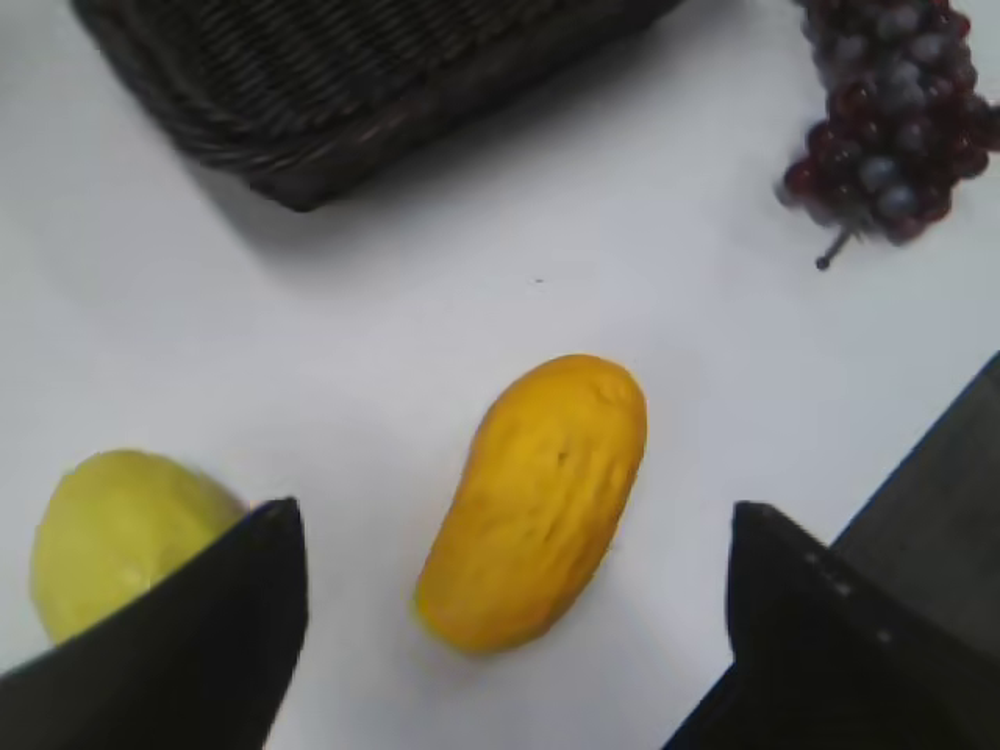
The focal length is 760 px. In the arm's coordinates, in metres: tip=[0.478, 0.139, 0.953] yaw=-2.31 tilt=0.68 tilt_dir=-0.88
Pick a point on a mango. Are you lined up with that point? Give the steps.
Mango: at (535, 497)
Going straight down, the gripper lands at: (463, 582)
Offset right in the picture ≈ 0.022 m
Offset up in the picture ≈ 0.026 m
Picture right, in the arm's axes = (cos(yaw), sin(yaw)) = (cos(-2.31), sin(-2.31)) = (-0.674, -0.739)
Picture up, in the arm's axes = (-sin(yaw), cos(yaw)) = (0.739, -0.674)
Move = offset right × picture right + offset up × picture up = 0.022 × (-0.674, -0.739) + 0.026 × (0.739, -0.674) = (0.004, -0.034) m
New position = tip + move = (0.478, 0.139) + (0.004, -0.034) = (0.482, 0.105) m
Distance to move = √(0.004² + (-0.034)²) = 0.034 m
Lined up (within 0.02 m)? 0.034 ≥ 0.02, so no
